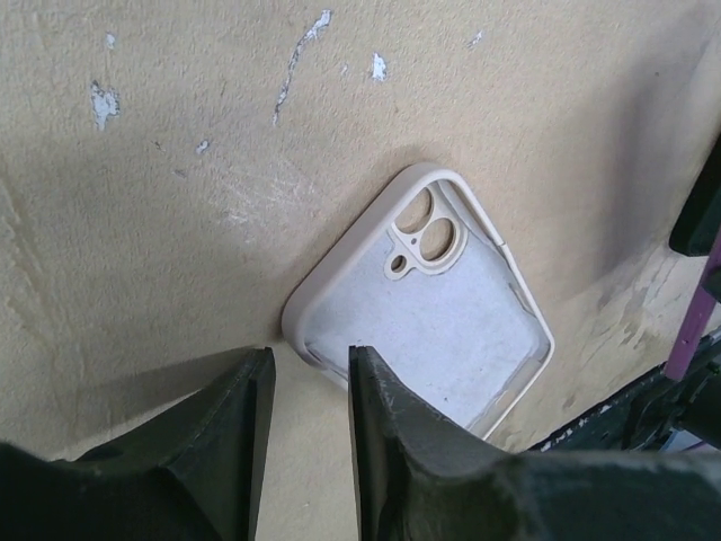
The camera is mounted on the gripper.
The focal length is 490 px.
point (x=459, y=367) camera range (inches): 8.6
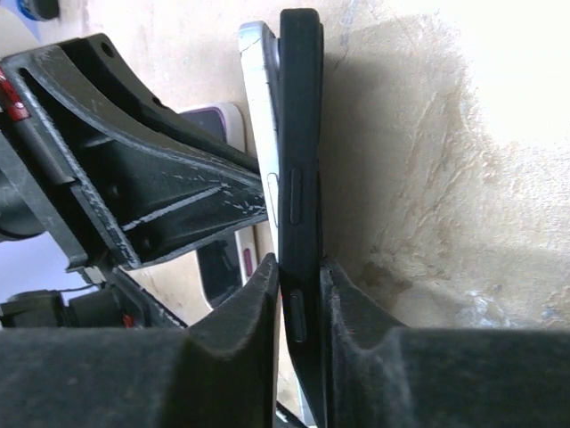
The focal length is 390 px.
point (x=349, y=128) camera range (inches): 6.6
